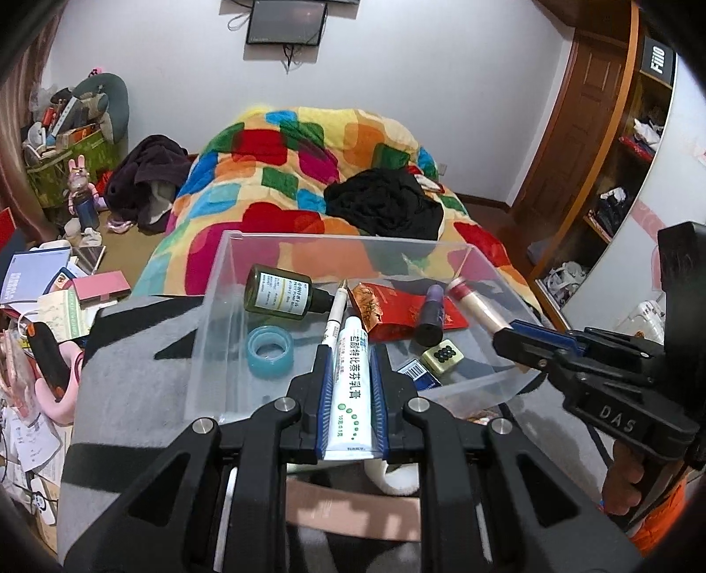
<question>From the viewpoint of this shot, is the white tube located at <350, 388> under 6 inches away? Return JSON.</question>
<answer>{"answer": true}</answer>
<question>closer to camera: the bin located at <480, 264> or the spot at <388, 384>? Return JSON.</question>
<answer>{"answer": "spot at <388, 384>"}</answer>
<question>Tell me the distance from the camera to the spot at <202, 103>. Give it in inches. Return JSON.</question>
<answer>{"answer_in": 44.1}</answer>
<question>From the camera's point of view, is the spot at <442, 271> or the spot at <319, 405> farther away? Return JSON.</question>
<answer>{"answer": "spot at <442, 271>"}</answer>
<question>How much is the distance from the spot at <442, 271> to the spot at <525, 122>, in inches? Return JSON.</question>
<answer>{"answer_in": 90.6}</answer>
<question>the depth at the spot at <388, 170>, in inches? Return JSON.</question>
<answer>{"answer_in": 29.9}</answer>
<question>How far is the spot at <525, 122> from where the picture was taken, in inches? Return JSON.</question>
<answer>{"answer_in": 63.6}</answer>
